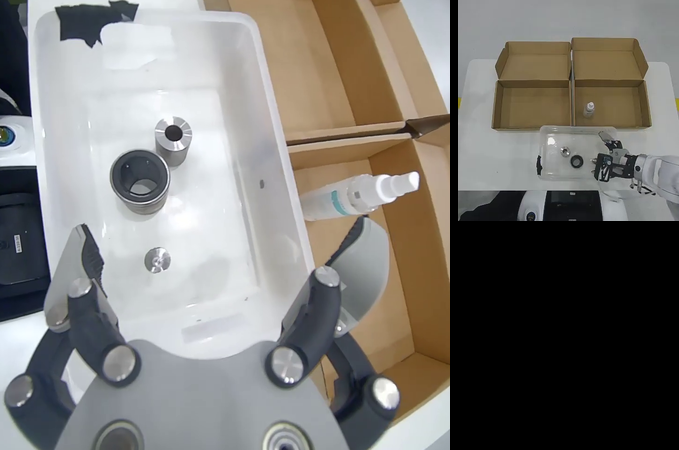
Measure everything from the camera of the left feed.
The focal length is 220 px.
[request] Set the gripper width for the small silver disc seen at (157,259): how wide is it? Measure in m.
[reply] 0.030
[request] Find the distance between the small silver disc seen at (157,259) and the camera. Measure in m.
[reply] 0.257
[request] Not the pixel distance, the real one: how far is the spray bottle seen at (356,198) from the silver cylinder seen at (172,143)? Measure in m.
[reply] 0.188
